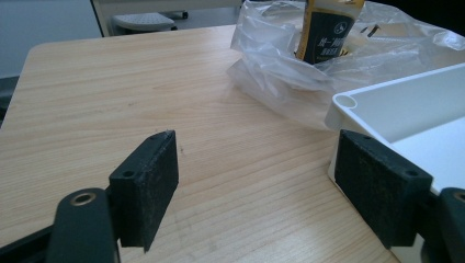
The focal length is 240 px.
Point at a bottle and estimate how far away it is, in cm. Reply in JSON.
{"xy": [326, 33], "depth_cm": 25.5}
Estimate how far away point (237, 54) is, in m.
0.403
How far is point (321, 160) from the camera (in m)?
0.247
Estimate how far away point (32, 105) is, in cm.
28.1
